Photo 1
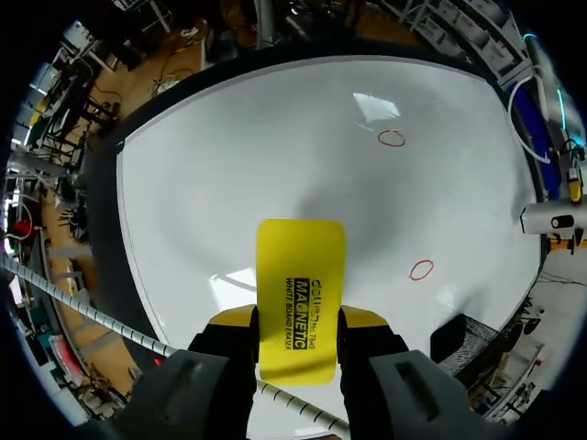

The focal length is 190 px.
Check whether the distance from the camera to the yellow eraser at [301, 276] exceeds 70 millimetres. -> Yes.
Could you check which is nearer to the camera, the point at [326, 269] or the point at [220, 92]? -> The point at [326, 269].
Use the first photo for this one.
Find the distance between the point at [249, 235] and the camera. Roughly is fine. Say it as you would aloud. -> One hundred ninety-three millimetres.
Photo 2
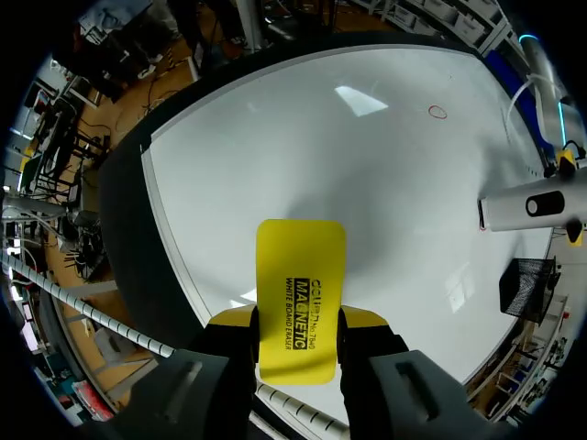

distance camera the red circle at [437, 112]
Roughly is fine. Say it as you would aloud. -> One hundred eighty-three millimetres.
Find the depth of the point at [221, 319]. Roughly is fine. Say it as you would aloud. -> Eighty-three millimetres.
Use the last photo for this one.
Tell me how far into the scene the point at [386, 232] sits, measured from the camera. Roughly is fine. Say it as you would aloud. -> One hundred seventy-one millimetres.
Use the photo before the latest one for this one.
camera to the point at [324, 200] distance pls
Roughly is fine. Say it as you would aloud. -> One hundred ninety-five millimetres.
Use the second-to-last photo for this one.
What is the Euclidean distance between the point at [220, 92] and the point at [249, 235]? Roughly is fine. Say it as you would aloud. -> One hundred ninety-seven millimetres.
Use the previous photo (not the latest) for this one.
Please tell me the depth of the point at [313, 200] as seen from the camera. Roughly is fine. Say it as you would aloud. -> One hundred ninety-five millimetres.
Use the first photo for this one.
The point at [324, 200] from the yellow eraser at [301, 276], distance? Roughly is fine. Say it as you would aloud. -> One hundred sixteen millimetres.
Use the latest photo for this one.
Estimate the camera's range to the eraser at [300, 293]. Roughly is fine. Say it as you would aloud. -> Ninety-four millimetres.
